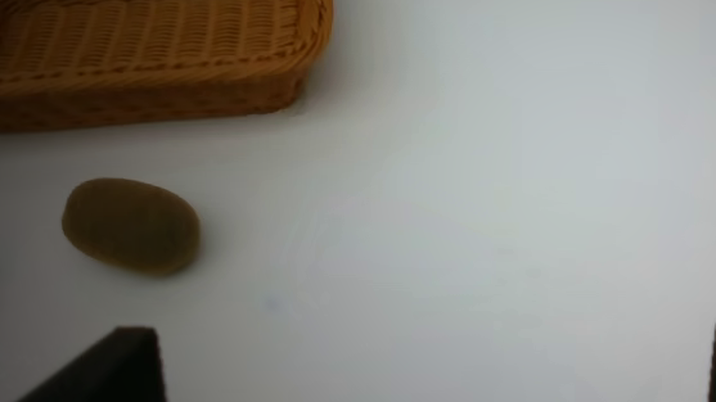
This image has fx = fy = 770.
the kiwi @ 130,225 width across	5 cm.
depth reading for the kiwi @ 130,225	43 cm.
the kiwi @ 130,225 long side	8 cm.
